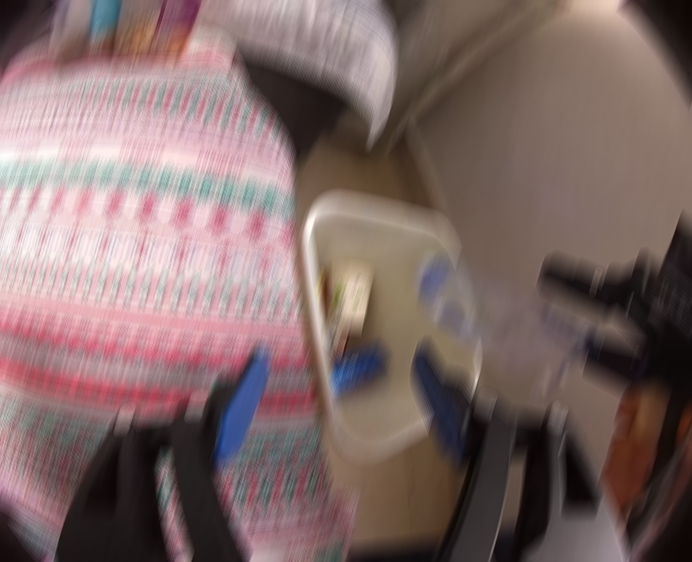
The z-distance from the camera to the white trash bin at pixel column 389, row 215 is 27 centimetres.
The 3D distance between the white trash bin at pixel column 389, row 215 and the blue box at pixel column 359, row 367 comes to 23 centimetres.
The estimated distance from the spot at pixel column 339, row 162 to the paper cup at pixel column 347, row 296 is 42 centimetres.
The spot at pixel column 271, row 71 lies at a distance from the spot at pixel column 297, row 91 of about 6 centimetres.
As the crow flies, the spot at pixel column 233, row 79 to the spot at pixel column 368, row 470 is 68 centimetres.
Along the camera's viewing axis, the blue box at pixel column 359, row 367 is 39 centimetres out.
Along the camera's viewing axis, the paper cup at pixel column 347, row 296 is 39 centimetres out.
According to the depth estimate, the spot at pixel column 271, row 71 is 29 centimetres from the camera.
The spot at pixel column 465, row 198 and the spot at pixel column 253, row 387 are 67 centimetres apart.
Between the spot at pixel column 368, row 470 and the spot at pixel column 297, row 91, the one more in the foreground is the spot at pixel column 297, row 91.
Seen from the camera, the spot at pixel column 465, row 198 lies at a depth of 60 centimetres.
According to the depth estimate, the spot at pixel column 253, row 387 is 9 centimetres from the camera.
